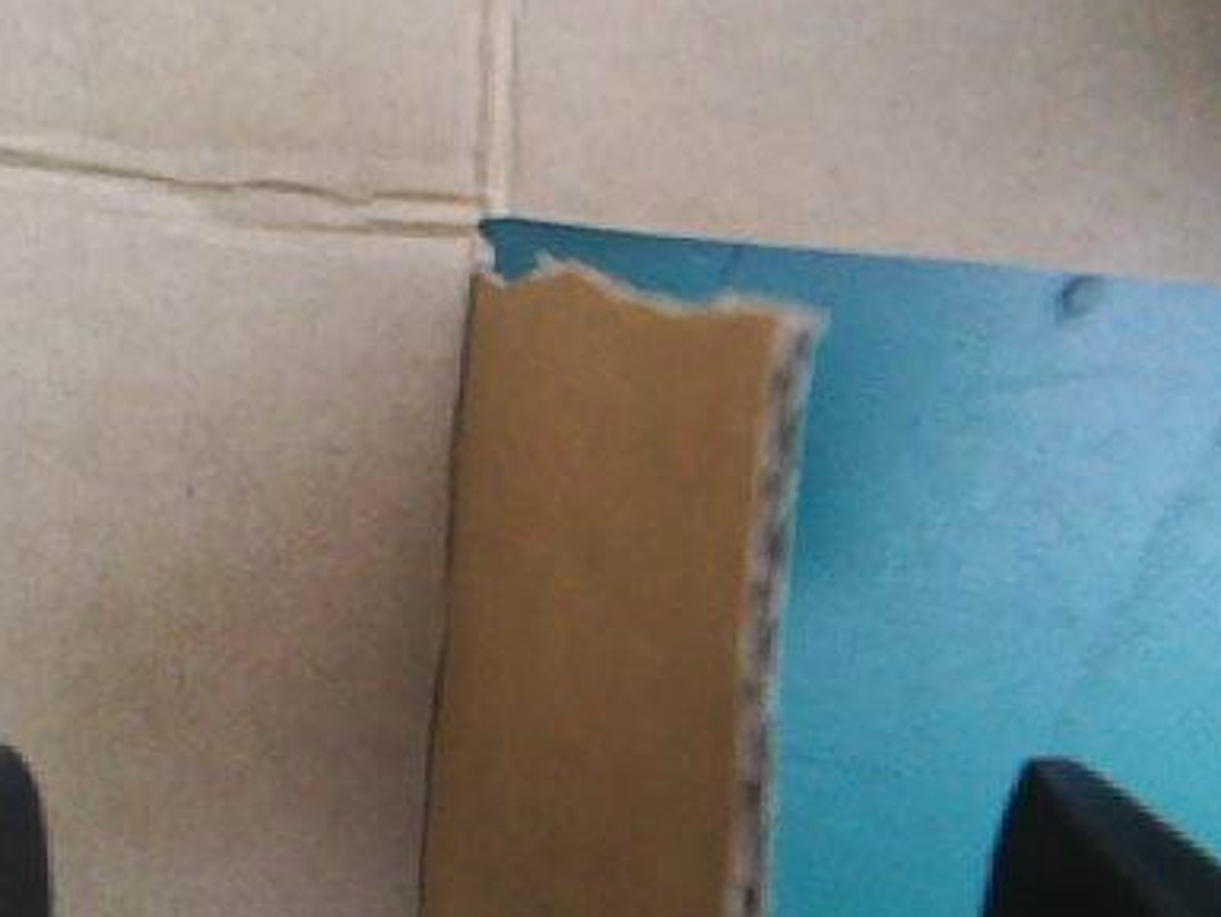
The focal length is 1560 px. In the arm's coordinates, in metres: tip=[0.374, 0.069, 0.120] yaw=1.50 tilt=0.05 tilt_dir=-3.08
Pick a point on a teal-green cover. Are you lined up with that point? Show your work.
Teal-green cover: at (1076, 563)
Where the gripper would land: (517, 729)
Error right in the picture ≈ 0.055 m
Error up in the picture ≈ 0.011 m
Picture right, in the arm's axes = (cos(yaw), sin(yaw)) = (cos(1.50), sin(1.50)) = (0.071, 0.997)
Picture up, in the arm's axes = (-sin(yaw), cos(yaw)) = (-0.997, 0.071)
Move = error right × picture right + error up × picture up = 0.055 × (0.071, 0.997) + 0.011 × (-0.997, 0.071) = (-0.007, 0.056) m
Goal = tip + move = (0.374, 0.069) + (-0.007, 0.056) = (0.367, 0.125) m
Length of the move = √((-0.007)² + 0.056²) = 0.056 m
Lined up (within 0.02 m)? 0.056 ≥ 0.02, so no
